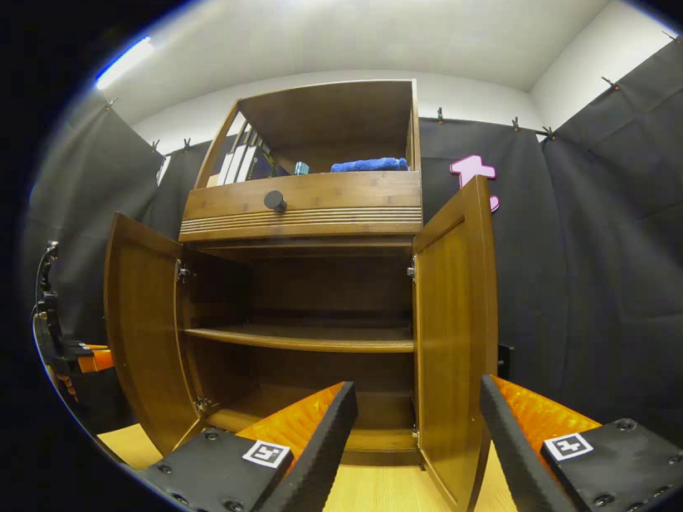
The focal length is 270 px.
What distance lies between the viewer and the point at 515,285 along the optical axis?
871 millimetres

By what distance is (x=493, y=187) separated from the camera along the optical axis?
98.7cm

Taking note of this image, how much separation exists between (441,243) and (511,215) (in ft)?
2.75

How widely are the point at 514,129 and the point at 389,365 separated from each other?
145.5 centimetres

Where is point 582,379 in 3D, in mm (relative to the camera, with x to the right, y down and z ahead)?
(877, 545, 586)

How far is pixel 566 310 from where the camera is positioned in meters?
0.77

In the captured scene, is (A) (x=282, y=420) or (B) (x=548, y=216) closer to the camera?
(A) (x=282, y=420)

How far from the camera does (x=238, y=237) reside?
0.57 meters

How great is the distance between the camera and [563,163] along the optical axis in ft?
2.86

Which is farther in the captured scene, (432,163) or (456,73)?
(456,73)

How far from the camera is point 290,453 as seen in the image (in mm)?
71

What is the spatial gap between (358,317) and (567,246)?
3.120ft

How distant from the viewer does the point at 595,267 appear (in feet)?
2.17

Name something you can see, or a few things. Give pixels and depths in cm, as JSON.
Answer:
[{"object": "shoe cabinet", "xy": [309, 296], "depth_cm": 93.2}]

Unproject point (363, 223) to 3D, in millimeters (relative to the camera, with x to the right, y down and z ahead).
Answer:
(43, -73, 523)

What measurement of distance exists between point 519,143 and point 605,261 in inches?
32.23

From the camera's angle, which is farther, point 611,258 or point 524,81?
point 524,81

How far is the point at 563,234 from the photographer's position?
34.10 inches
